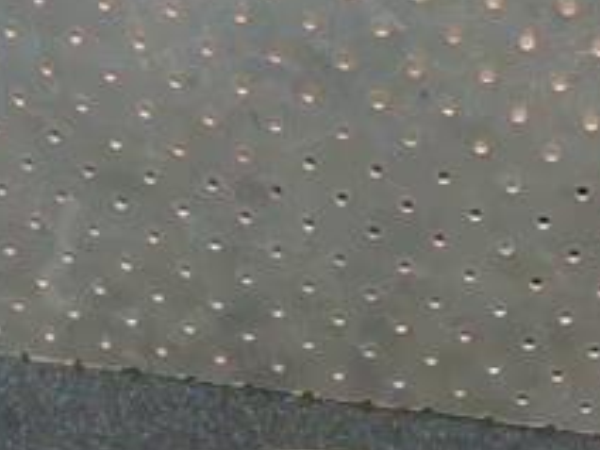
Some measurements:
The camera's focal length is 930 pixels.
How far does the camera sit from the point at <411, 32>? The point at <411, 32> sits about 33.9 cm away.
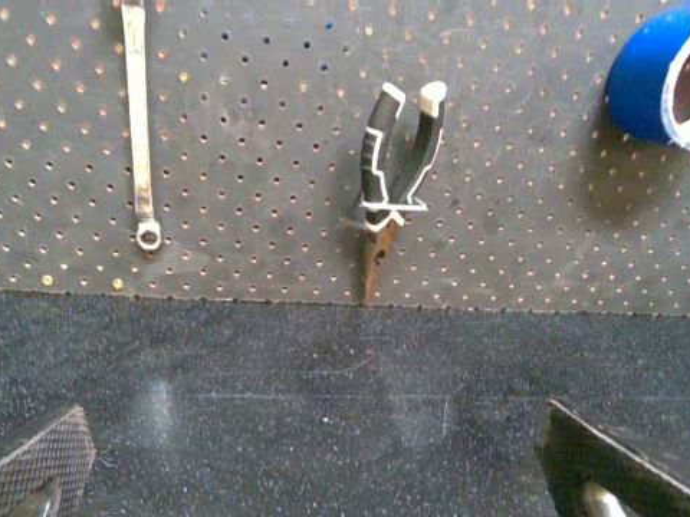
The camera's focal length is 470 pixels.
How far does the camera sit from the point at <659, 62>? The point at <659, 62> sits about 30.8 cm away.
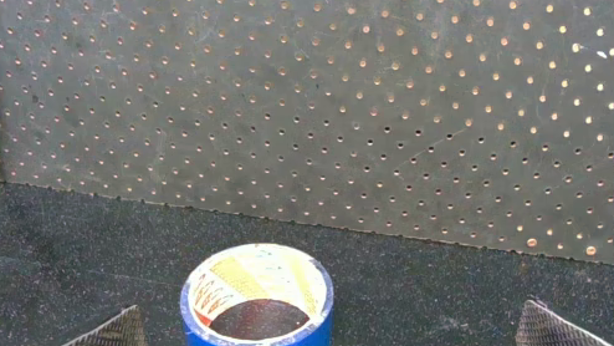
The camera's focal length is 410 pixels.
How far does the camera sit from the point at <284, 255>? The point at <284, 255> sits about 27.5 cm away.
